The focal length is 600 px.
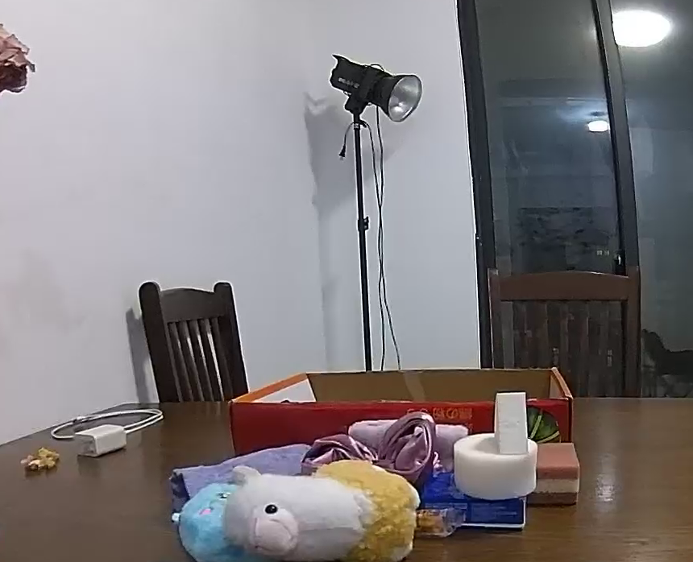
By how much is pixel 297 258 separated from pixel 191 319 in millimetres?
850

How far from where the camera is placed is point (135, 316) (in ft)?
3.920

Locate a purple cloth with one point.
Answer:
[226, 468]

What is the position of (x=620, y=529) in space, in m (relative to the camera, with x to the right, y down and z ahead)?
(0.190, 0.163, 0.354)

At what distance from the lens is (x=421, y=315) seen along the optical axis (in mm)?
2238

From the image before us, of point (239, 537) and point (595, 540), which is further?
point (595, 540)

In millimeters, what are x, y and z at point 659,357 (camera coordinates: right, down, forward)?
(1238, 251, 2140)

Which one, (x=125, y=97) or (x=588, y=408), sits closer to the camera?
(x=588, y=408)

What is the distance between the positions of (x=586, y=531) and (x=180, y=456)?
18.20 inches

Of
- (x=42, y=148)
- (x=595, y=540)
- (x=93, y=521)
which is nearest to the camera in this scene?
(x=595, y=540)

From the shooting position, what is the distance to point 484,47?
232.6 centimetres

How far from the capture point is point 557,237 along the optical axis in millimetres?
2250

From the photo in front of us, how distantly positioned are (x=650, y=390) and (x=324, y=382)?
187.4cm

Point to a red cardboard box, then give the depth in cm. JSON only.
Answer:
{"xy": [299, 415], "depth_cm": 54.9}

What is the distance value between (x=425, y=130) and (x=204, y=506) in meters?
2.063

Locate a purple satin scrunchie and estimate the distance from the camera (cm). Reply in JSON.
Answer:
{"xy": [388, 448], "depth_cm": 45.0}

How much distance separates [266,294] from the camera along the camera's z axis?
184.9 cm

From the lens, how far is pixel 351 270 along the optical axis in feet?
7.555

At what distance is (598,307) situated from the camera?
4.895ft

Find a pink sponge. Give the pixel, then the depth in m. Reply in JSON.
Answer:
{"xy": [558, 472], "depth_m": 0.420}

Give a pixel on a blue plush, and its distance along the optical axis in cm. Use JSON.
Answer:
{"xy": [209, 527], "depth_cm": 33.8}

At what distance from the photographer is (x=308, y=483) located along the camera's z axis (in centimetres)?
32.6
